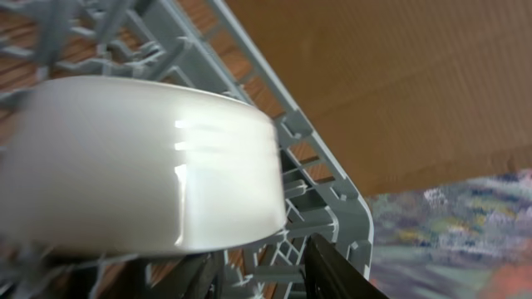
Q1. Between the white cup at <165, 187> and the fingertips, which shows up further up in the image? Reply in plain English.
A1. The white cup at <165, 187> is further up in the image.

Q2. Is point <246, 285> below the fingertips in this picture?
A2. Yes.

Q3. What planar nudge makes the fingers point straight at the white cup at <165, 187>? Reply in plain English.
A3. Just 0.027 m to the left and 0.030 m up.

